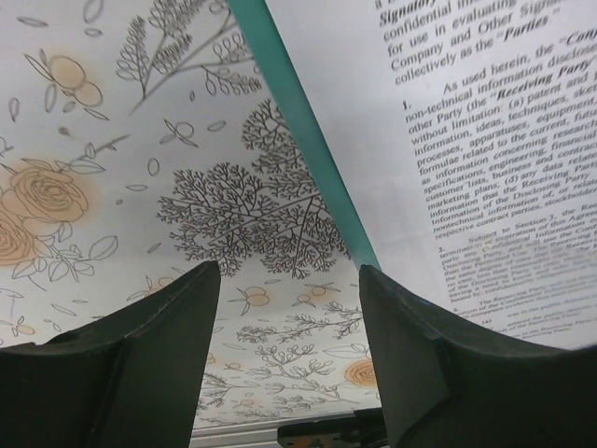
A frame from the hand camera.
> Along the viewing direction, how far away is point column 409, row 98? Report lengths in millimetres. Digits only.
113
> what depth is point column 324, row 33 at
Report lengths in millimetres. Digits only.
101
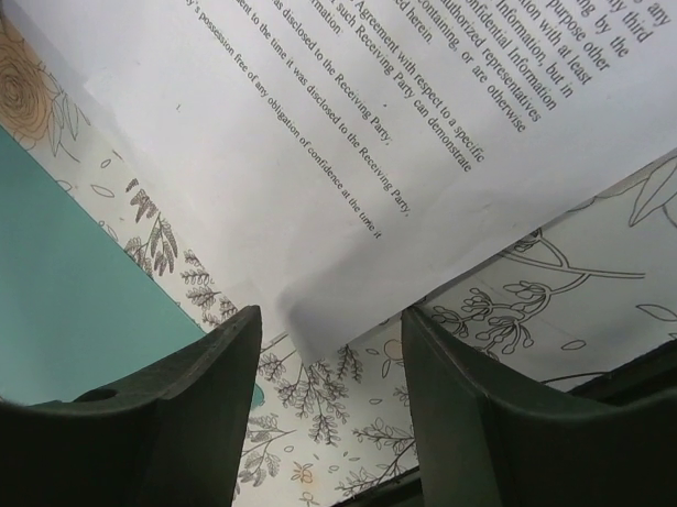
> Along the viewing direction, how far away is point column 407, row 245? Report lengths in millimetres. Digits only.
140
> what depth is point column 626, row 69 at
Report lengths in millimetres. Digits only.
102
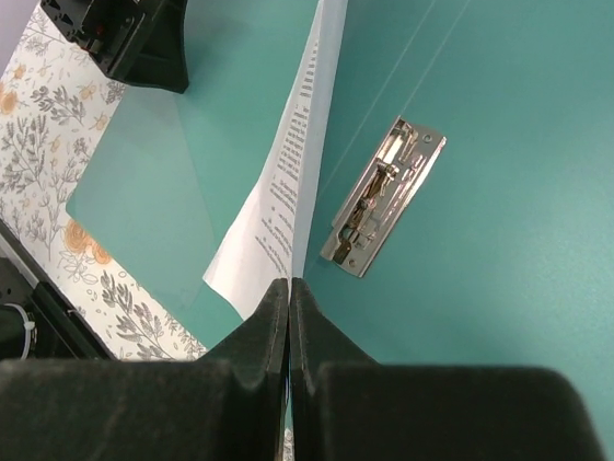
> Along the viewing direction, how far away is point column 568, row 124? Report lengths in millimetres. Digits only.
231
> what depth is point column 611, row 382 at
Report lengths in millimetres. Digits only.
204
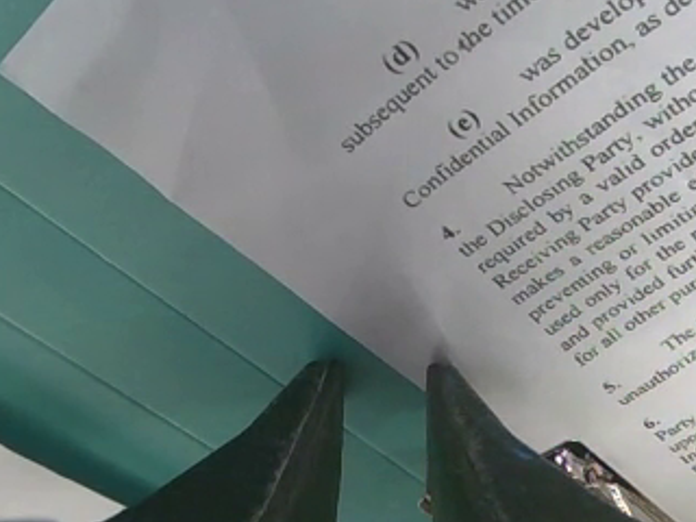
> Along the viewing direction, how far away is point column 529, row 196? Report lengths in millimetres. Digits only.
125
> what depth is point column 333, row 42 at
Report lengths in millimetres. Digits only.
112
